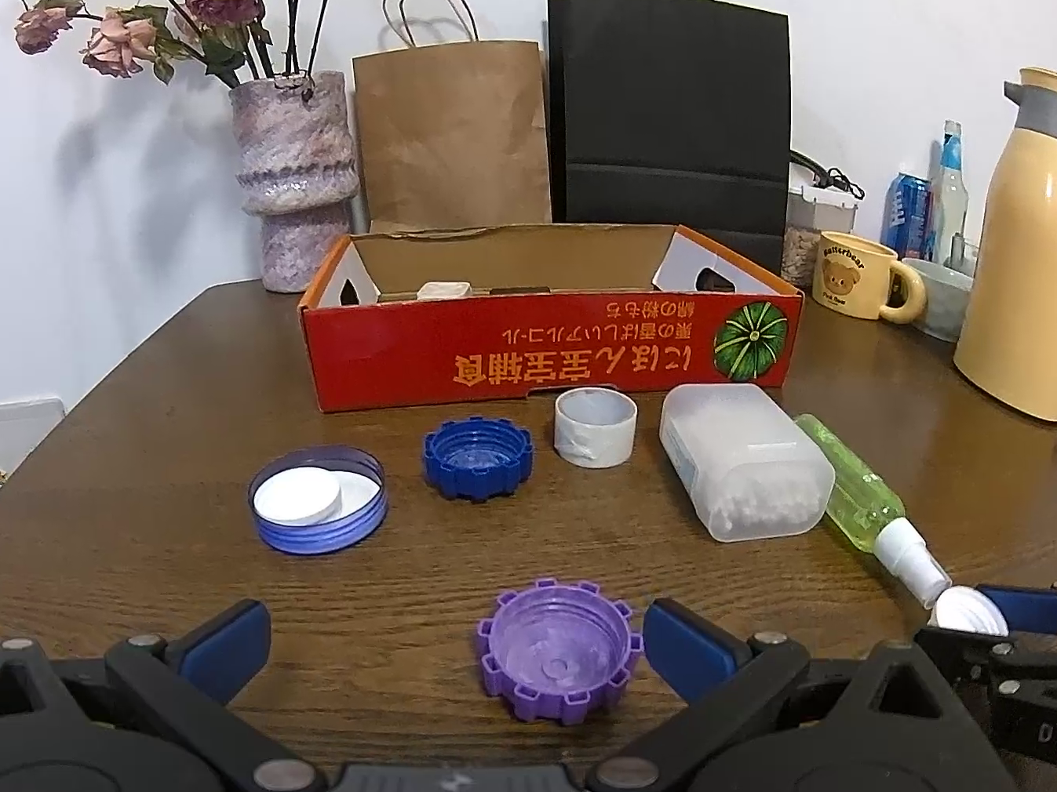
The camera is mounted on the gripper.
Prompt: Ranking the objects by how close they appear to the image's bottom edge, closest first, does the purple cap at column 559, row 649 rank above the blue cap at column 476, row 458?
Response: Yes.

Prompt: Does the blue cap at column 476, row 458 miss out on being the more distant of it and the purple cap at column 559, row 649 from the lens?
Response: No.

Prompt: Is `depth(the purple cap at column 559, row 649) - depth(the blue cap at column 476, row 458)` negative or positive?
Response: Negative.

